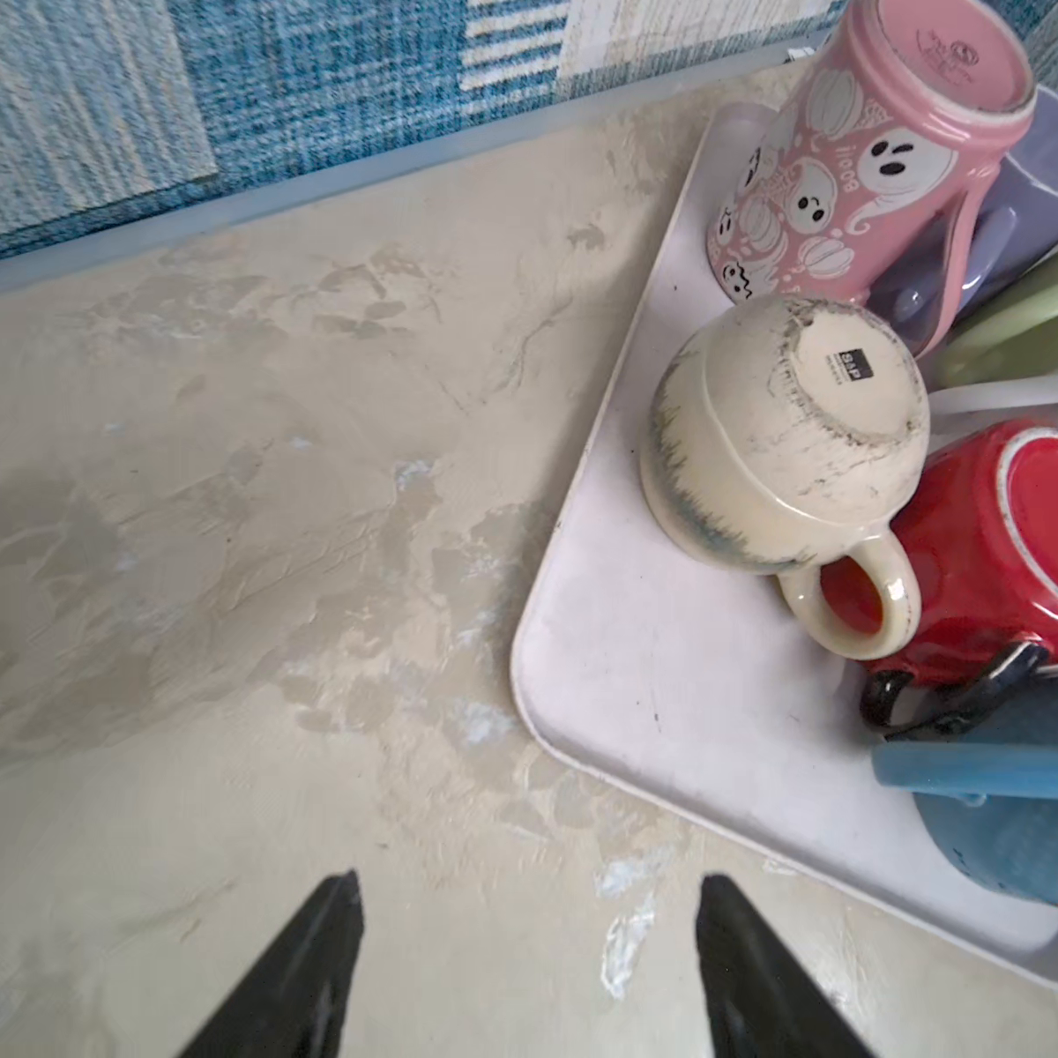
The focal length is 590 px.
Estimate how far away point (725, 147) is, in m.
0.37
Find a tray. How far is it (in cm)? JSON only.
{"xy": [677, 689], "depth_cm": 24.6}
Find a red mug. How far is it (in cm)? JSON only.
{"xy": [1030, 538], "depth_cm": 20.1}
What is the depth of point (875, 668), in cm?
25.8
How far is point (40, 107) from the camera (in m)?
0.24
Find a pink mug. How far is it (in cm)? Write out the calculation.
Pixel: (906, 115)
Opposite edges: (777, 118), (981, 199)
Size in pixels = √((981 − 777)² + (199 − 118)²) = 219 px
Actual size ≈ 9.0 cm
Distance from the camera = focal length × actual size ÷ size in pixels = 590 × 9.0 ÷ 219 = 24.2 cm
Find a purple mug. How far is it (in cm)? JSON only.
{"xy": [1047, 192], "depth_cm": 26.7}
